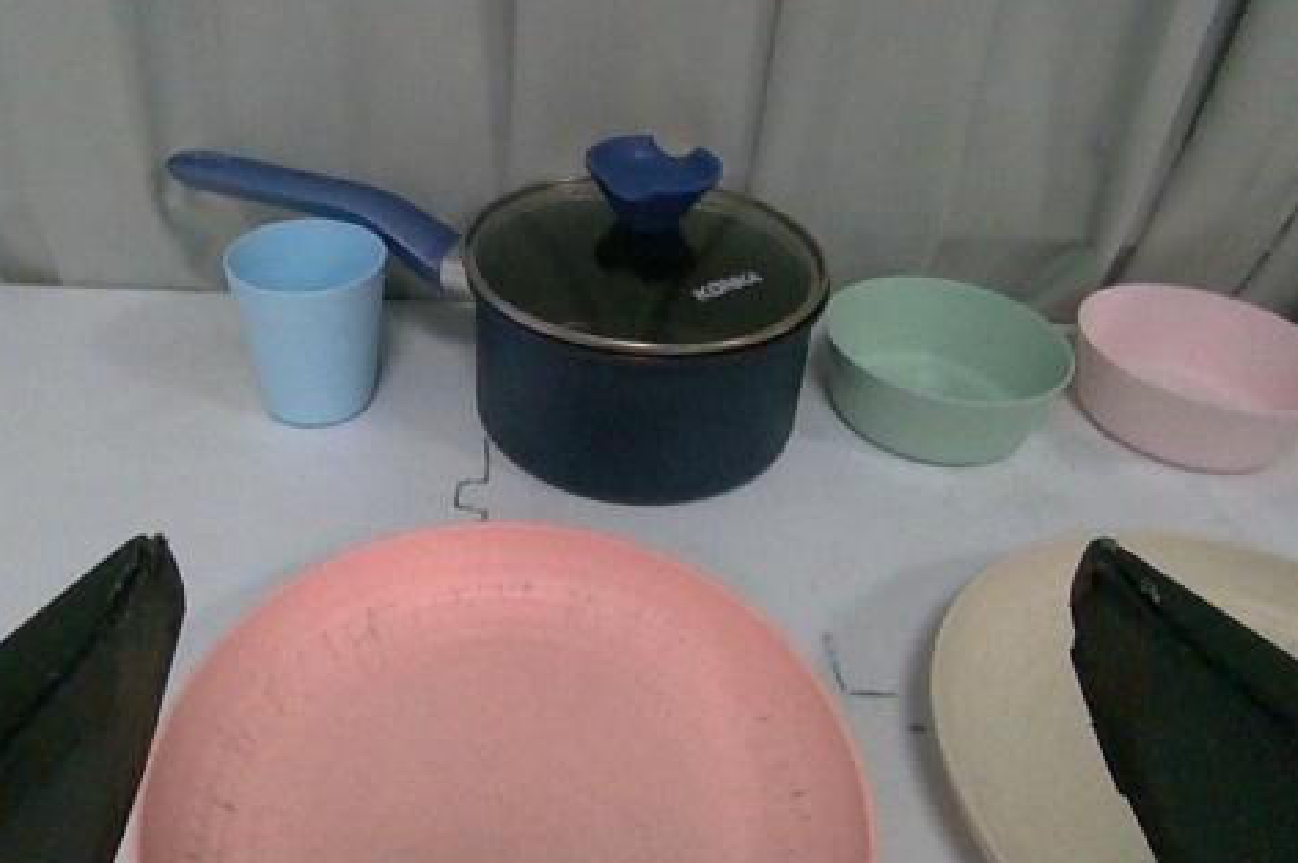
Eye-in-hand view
The width across the light blue cup at <317, 353> works out to 6cm.
Lengthwise, the light blue cup at <317, 353> comes in at around 10cm.
The depth of the light blue cup at <317, 353> is 52cm.
